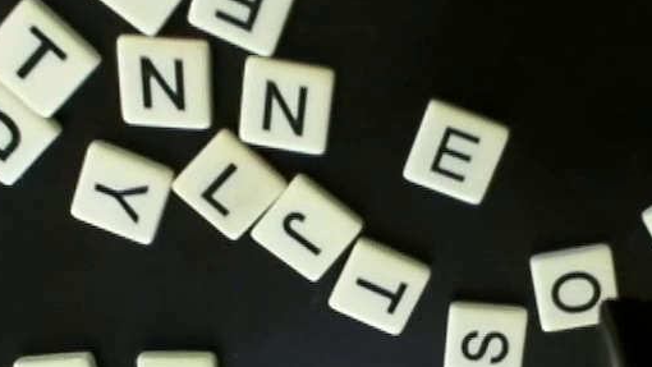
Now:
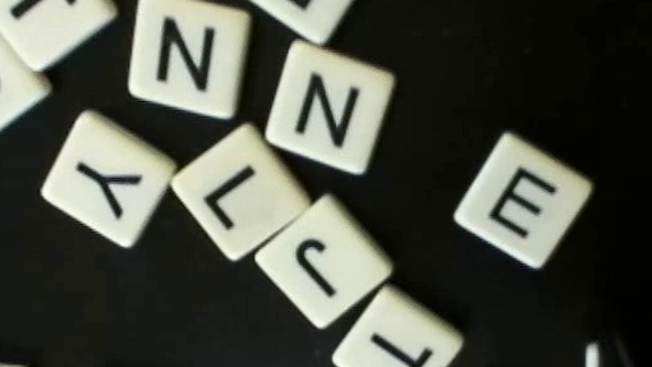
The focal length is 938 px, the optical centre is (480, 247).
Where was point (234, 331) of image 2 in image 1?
[246, 295]
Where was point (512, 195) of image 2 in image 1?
[445, 149]
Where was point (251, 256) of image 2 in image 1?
[247, 234]
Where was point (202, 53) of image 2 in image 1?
[176, 79]
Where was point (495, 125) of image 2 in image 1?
[422, 95]
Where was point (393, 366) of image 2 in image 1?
[377, 301]
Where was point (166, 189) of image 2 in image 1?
[169, 193]
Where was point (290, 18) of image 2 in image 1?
[240, 40]
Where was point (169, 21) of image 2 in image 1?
[144, 59]
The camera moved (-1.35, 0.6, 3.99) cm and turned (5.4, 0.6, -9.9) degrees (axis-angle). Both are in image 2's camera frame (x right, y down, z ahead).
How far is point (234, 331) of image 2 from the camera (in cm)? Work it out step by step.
Match in image 1: (246, 295)
Lens distortion: small
Without the rotation = (246, 295) rotated by (-5.4, -0.6, 9.9) degrees = (221, 342)
Disparity in x = 221 - 234 = -13 px
Pixels from centre = 221 - 480 = -259 px
Depth = (focal length * move right - pixels from centre * move ahead) / disparity = (938 * (-1.35) - (-259) * 3.99) / (-13) = (-1266.3 - (-1033.41)) / (-13) = -232.89 / (-13) = 17.9 cm
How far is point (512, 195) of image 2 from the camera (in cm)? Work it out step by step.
Match in image 1: (445, 149)
Lens distortion: small
Without the rotation = (445, 149) rotated by (-5.4, -0.6, 9.9) degrees = (445, 232)
Disparity in x = 445 - 512 = -67 px
Pixels from centre = 445 - 480 = -35 px
Depth = (focal length * move right - pixels from centre * move ahead) / disparity = (938 * (-1.35) - (-35) * 3.99) / (-67) = (-1266.3 - (-139.65)) / (-67) = -1126.65 / (-67) = 16.8 cm
